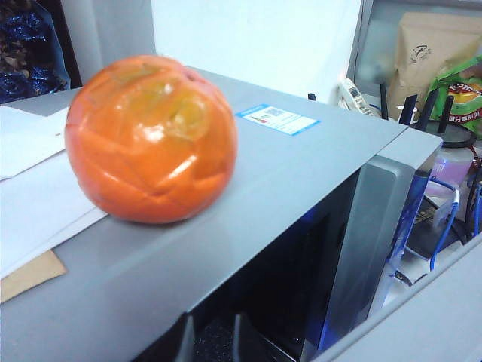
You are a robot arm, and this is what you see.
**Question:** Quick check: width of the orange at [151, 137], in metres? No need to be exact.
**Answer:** 0.08 metres

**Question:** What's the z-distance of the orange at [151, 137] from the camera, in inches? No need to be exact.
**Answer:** 5 inches

